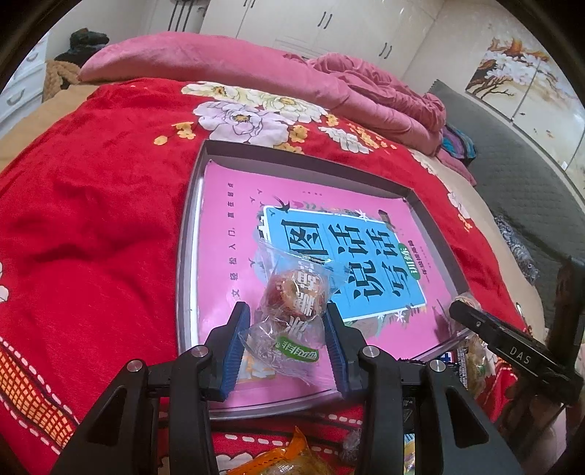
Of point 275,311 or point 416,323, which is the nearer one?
point 275,311

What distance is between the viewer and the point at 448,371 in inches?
2.17

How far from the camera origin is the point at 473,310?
15.2 centimetres

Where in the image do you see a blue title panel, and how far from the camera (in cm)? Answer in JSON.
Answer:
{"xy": [329, 238], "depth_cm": 21.3}

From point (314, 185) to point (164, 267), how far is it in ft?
0.617

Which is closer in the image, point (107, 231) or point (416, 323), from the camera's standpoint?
point (107, 231)

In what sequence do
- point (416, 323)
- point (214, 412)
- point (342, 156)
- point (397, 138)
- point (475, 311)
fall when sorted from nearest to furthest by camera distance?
1. point (214, 412)
2. point (475, 311)
3. point (416, 323)
4. point (342, 156)
5. point (397, 138)

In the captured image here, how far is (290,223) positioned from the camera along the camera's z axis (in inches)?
8.14

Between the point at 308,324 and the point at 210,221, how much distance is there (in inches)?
4.60

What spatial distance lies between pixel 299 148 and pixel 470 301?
29.9 cm

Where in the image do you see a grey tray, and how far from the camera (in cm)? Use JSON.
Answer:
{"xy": [186, 255], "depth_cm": 13.3}

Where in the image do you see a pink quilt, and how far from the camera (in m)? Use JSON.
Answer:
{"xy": [255, 65], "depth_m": 0.416}

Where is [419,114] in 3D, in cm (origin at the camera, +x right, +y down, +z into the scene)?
(55.2, -57.2, 70.2)

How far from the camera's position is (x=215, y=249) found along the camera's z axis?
16.1 cm

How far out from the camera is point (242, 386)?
113mm

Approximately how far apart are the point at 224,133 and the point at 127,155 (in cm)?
13.3

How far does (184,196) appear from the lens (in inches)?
6.88

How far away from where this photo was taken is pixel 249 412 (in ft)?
0.272

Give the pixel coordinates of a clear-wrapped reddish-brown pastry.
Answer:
(296, 292)

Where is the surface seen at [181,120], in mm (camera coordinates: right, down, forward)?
(-146, -179, 247)

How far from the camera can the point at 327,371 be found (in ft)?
0.428
